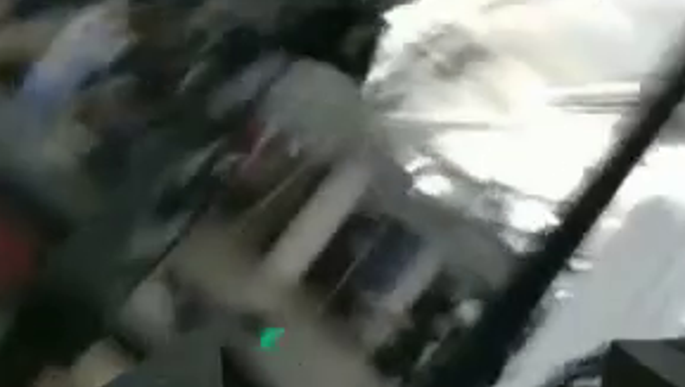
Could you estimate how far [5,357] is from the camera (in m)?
0.69

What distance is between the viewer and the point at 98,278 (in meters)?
0.71

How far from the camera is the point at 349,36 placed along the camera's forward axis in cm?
53.3

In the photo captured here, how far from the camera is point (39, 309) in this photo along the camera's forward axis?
0.70 metres

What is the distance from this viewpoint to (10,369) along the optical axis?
693 mm

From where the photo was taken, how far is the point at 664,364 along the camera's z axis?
0.09 m
